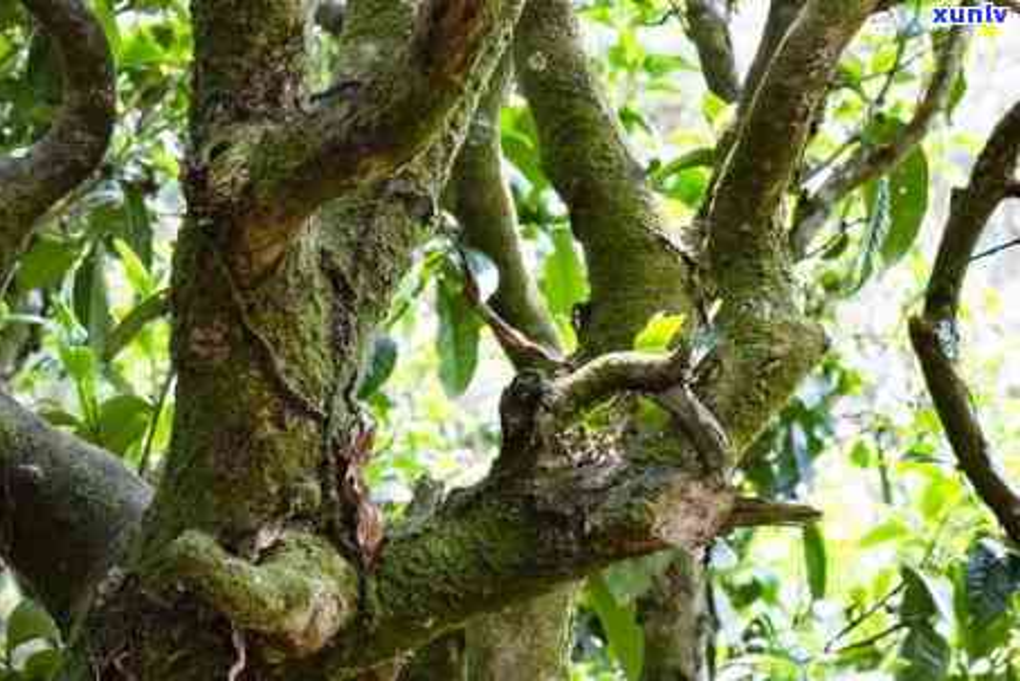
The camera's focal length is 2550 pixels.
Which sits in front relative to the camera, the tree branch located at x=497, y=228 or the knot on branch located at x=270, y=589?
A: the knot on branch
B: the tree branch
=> A: the knot on branch
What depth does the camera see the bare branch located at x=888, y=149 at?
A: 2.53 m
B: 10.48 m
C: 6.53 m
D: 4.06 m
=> A: 2.53 m
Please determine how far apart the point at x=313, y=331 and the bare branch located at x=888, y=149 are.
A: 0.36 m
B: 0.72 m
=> B: 0.72 m
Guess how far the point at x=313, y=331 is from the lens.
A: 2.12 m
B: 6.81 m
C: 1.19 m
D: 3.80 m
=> A: 2.12 m
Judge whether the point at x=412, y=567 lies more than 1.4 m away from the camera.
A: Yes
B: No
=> A: Yes
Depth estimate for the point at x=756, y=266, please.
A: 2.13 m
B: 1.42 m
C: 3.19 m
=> A: 2.13 m
